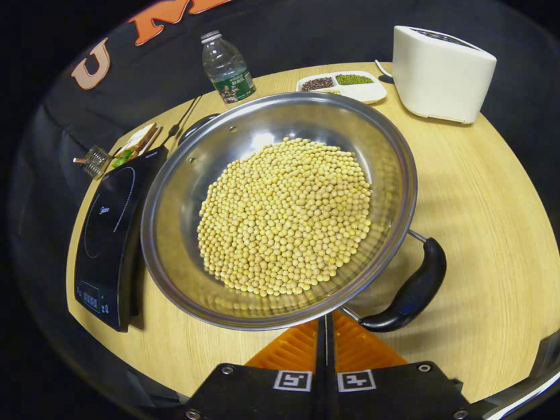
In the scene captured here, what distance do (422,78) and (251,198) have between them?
281 mm

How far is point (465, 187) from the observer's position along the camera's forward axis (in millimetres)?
177

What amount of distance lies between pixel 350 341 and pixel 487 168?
0.28 meters

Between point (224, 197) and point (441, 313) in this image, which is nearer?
point (441, 313)

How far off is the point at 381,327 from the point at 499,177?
0.26 metres

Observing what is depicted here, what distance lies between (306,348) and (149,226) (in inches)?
7.95

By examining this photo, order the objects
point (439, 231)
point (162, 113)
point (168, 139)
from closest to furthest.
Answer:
point (439, 231) < point (168, 139) < point (162, 113)

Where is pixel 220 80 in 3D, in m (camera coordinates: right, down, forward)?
(-0.106, -0.228, 0.275)

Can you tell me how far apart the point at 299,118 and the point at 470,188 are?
219 mm

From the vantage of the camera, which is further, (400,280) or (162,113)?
(162,113)

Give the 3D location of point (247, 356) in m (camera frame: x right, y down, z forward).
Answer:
(-0.042, 0.163, 0.169)

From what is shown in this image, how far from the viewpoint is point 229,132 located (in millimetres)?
246

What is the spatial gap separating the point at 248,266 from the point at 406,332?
156 millimetres

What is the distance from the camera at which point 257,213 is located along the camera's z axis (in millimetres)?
217

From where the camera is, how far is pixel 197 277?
185 mm

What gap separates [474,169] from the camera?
183 millimetres

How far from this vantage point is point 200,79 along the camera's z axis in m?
0.56

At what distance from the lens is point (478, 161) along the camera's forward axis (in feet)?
0.61

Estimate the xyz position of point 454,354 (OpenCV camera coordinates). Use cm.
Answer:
(14.4, 14.6, 9.9)

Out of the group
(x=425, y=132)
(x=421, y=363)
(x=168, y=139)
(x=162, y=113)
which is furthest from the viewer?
(x=162, y=113)

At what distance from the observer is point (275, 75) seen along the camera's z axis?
49.7cm

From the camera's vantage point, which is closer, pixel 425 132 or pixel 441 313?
pixel 441 313

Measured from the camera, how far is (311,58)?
19.58 inches
